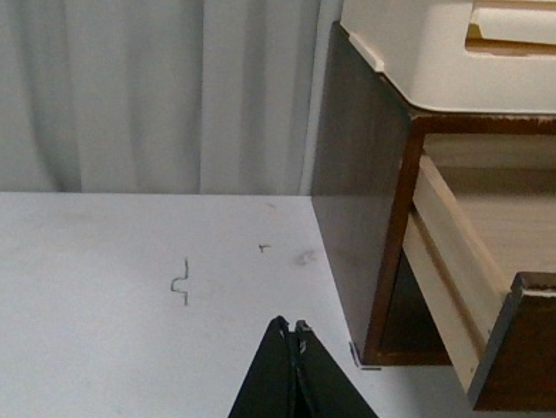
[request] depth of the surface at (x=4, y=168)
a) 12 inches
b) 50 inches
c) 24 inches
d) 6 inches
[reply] c
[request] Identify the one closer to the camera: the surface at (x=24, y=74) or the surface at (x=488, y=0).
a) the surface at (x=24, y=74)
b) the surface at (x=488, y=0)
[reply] b
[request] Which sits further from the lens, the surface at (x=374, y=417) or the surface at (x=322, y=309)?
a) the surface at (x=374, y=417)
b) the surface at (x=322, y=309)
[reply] b
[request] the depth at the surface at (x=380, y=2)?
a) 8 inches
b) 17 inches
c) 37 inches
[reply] b
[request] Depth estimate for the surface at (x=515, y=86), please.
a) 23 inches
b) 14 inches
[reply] b
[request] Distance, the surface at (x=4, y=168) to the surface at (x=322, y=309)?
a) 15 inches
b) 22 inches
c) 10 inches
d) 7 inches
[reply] a
